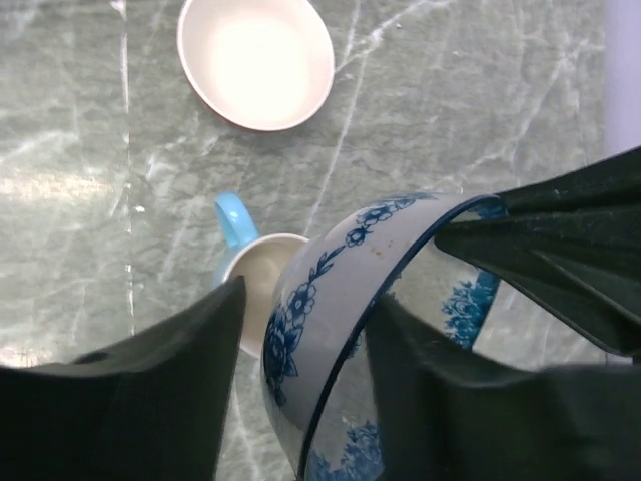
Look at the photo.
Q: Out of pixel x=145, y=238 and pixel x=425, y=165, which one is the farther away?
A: Pixel x=425, y=165.
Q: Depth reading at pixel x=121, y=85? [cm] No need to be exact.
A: 31 cm.
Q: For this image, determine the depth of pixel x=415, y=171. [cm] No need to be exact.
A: 41 cm.
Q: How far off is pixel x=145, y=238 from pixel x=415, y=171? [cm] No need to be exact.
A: 27 cm.
